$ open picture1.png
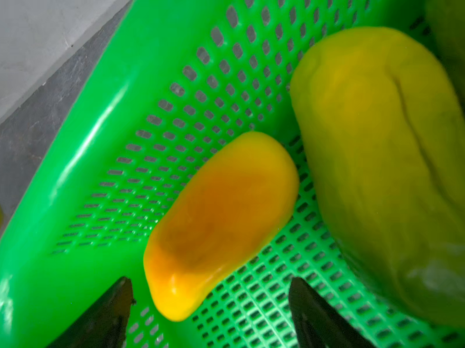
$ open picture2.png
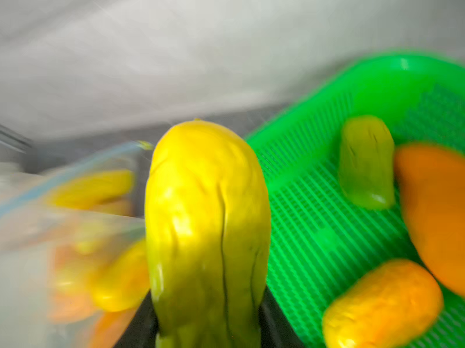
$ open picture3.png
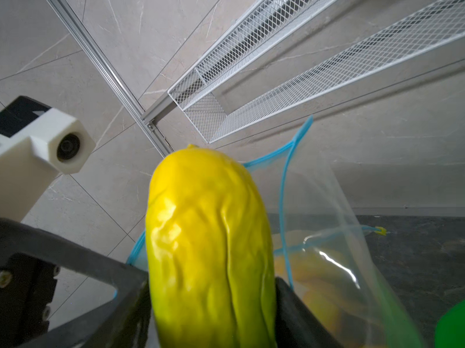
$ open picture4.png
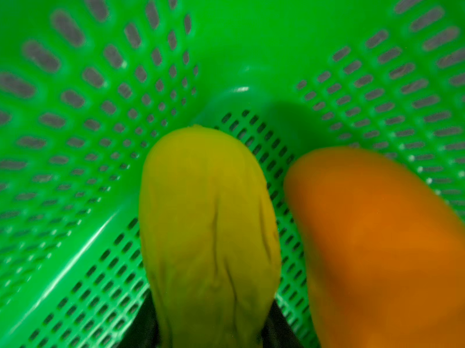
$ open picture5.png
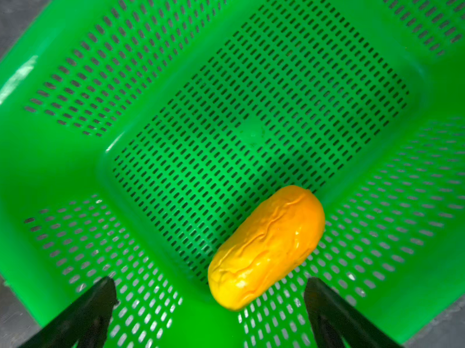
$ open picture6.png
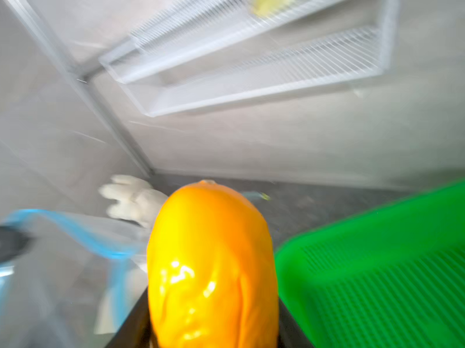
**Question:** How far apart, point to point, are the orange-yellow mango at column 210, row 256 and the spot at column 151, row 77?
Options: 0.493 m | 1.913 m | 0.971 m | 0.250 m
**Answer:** 0.493 m

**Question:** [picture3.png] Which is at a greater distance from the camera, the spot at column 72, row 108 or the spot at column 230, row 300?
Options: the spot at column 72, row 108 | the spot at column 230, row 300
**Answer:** the spot at column 72, row 108

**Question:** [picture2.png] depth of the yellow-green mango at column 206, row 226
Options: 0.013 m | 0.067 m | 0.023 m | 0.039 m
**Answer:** 0.067 m

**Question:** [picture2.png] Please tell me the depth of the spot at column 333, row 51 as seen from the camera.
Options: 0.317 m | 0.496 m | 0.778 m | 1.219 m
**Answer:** 0.317 m

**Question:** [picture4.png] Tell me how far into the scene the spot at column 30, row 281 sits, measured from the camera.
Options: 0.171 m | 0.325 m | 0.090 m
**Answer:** 0.090 m

